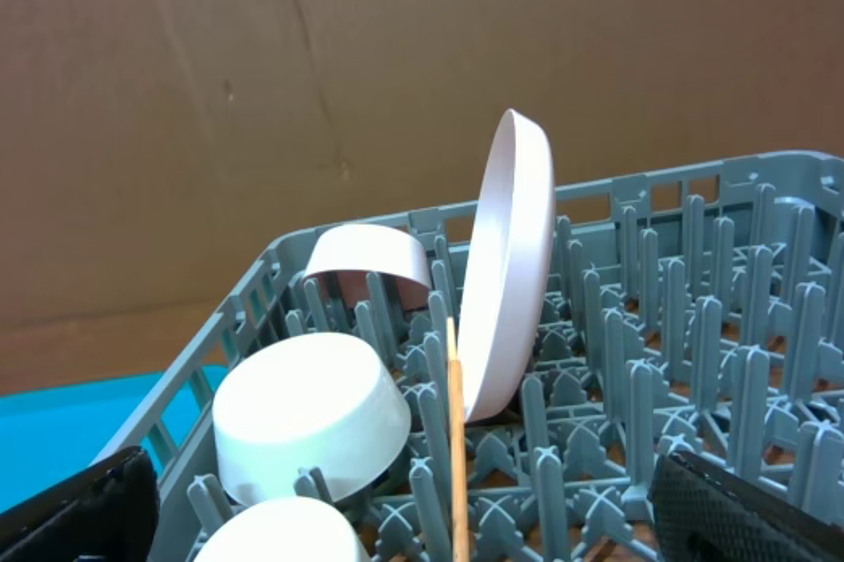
does the bowl @ [309, 409] fall within 300 mm of gripper tips
a. No
b. Yes
=> b.
For the next grasp on the white plate @ [511, 239], shift left or shift right?
a. right
b. left
=> a.
Along the line the hand is pointing, how far ahead of the fingertips does the chopstick lie?
a. 150 mm
b. 474 mm
c. 85 mm
d. 267 mm
=> a.
gripper to the chopstick: go left or go right?
a. left
b. right
=> b.
